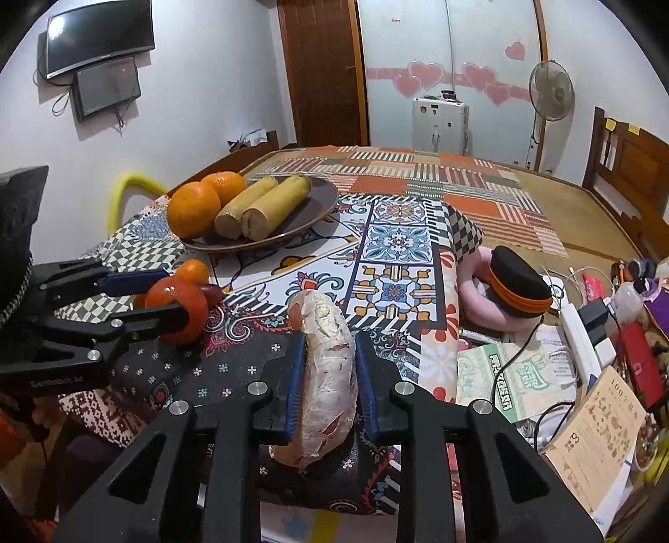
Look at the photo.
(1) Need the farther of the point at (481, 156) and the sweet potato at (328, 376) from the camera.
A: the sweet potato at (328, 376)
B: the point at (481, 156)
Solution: B
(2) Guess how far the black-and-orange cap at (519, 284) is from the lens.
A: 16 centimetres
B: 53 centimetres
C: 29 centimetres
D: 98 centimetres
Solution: C
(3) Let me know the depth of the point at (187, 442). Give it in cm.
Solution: 5 centimetres.
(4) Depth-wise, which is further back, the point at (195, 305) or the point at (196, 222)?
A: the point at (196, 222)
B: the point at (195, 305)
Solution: A
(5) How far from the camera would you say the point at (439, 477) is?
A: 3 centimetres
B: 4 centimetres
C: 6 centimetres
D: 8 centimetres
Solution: B
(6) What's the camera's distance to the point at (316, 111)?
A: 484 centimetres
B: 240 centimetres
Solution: B
